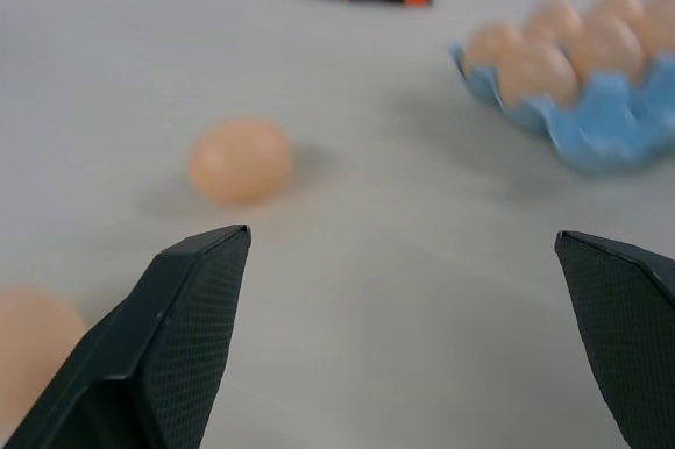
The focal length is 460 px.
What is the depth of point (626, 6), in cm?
27.4
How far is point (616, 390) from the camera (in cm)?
7.7
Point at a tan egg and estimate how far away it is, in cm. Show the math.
Position in the image: (533, 70)
Edge pixels: (499, 75), (575, 75)
Size in the image = 575 - 499 = 76 px
True size ≈ 3.8 cm
Distance from the camera = focal length · true size / size in the image = 460 · 3.8 / 76 = 23.0 cm
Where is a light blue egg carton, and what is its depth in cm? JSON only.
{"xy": [622, 125], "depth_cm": 22.2}
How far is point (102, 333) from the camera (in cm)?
6.2
